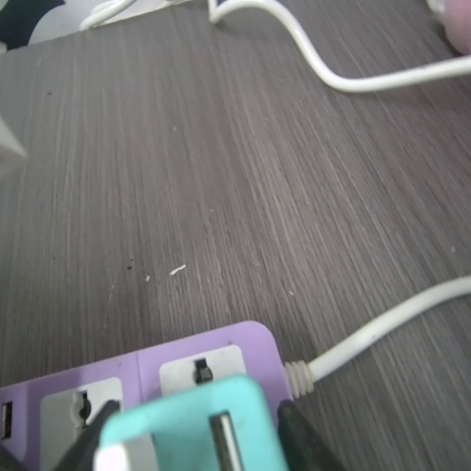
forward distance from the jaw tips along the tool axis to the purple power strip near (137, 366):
0.017 metres
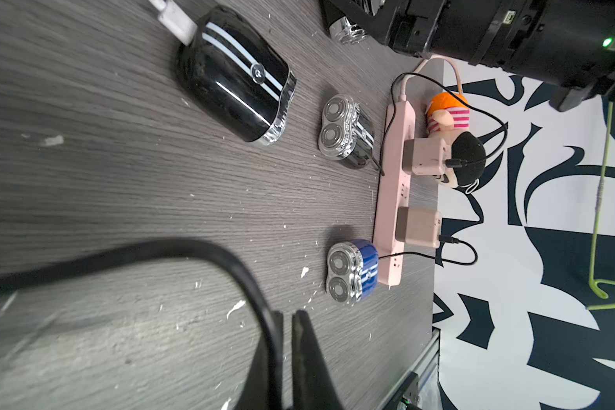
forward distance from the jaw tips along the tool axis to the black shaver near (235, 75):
0.078 metres
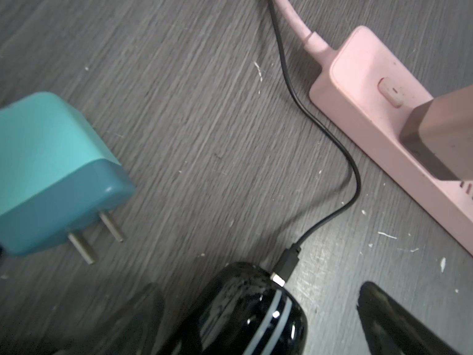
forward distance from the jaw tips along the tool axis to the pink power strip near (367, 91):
0.066 metres
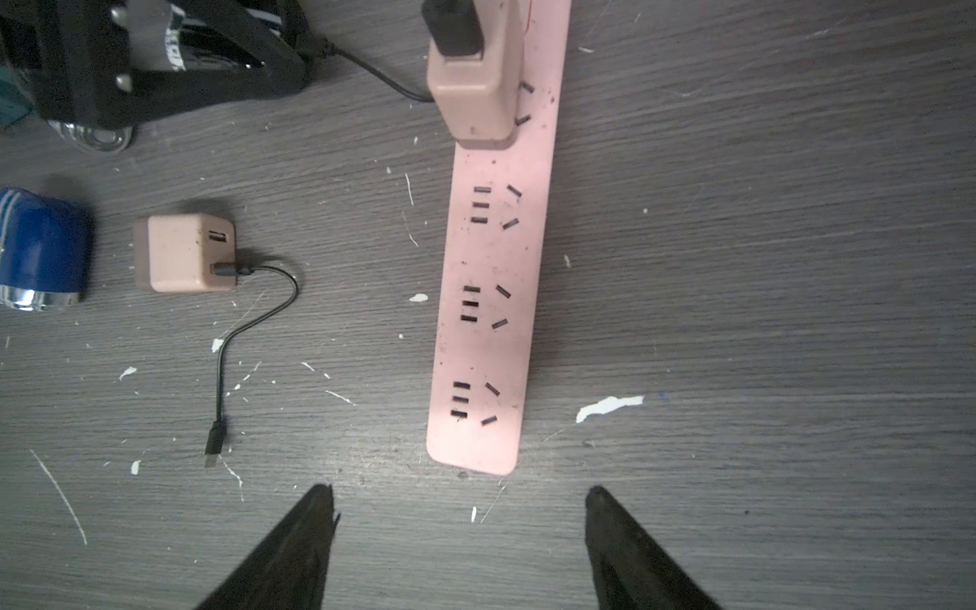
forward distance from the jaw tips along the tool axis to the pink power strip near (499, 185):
0.097 metres
